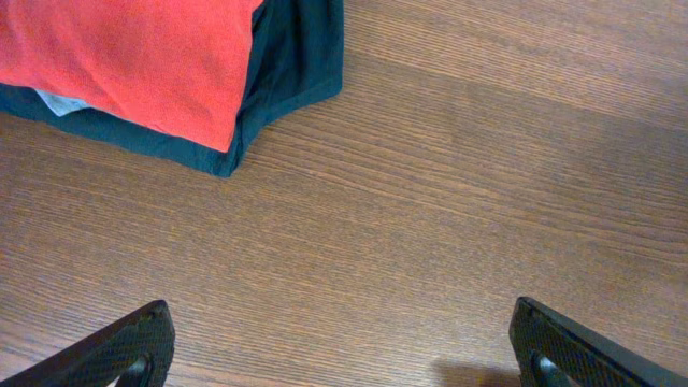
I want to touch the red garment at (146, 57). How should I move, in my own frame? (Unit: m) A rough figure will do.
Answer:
0.09 left, then 0.06 up, then 0.10 forward
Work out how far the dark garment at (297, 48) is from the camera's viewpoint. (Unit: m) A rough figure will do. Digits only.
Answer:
0.25
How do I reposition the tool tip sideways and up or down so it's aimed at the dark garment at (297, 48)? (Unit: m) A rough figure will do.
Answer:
0.03 left, then 0.06 up
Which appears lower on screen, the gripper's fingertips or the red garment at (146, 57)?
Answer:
the gripper's fingertips
